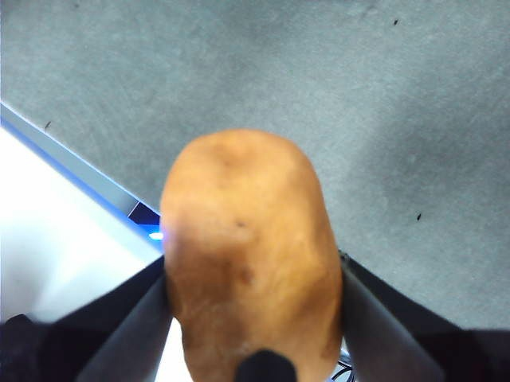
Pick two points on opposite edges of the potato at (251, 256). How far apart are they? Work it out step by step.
Actual span ≈ 6.1 cm
Endpoints: (239, 129), (261, 348)
Apparent span = √((261 − 239)² + (348 − 129)²) = 220 px
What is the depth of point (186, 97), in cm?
32.8
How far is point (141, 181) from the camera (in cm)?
33.2
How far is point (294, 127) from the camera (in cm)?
31.5
